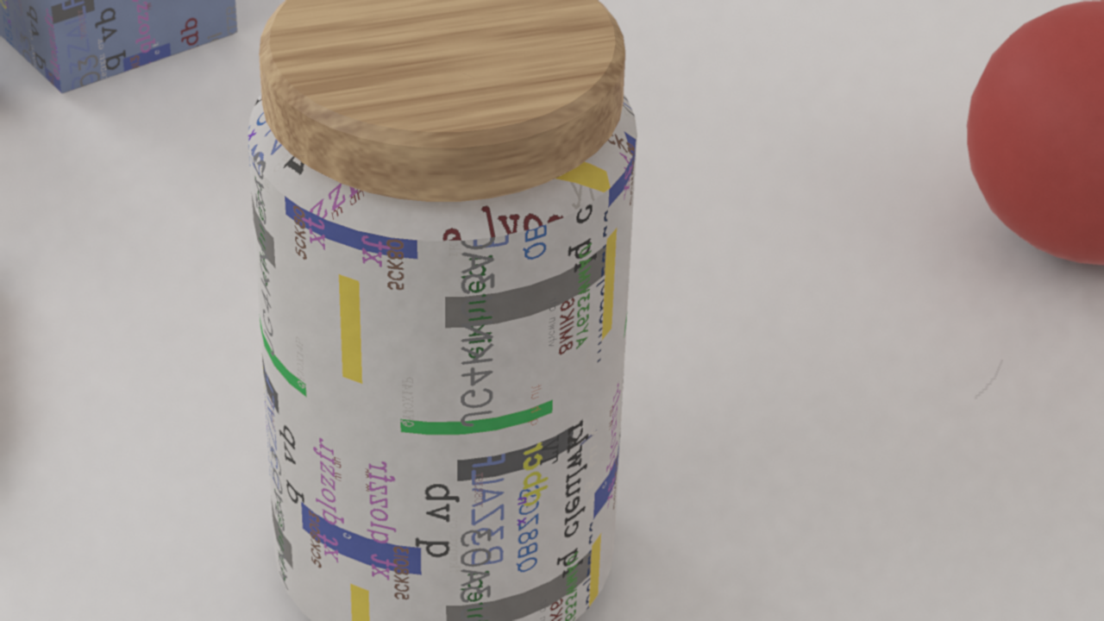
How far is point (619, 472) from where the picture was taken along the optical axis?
21.74 inches

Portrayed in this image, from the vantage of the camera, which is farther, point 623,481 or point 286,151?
point 623,481

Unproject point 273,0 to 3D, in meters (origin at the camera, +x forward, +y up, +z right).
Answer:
(0.713, 0.092, -0.082)

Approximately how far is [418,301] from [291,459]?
0.198ft

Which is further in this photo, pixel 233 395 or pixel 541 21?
pixel 233 395

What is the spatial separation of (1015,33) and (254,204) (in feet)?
0.769

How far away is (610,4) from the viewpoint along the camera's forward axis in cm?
71.5

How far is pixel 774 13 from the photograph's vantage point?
2.342 feet

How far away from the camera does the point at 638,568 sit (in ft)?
1.731

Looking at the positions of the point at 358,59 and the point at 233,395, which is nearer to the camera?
the point at 358,59

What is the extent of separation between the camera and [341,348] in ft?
1.475

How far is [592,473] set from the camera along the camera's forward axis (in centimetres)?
48.5

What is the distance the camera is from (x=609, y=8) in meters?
0.714

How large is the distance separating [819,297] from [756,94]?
9.3 centimetres

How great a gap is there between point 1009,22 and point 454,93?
12.80 inches

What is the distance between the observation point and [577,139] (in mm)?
432

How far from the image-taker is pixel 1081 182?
1.911 feet

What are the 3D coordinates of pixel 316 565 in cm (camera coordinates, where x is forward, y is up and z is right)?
(49.2, -5.2, -4.8)

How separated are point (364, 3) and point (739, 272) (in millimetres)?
186

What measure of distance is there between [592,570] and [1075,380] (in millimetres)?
147

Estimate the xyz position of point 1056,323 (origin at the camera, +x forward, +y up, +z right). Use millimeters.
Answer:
(600, -3, 126)
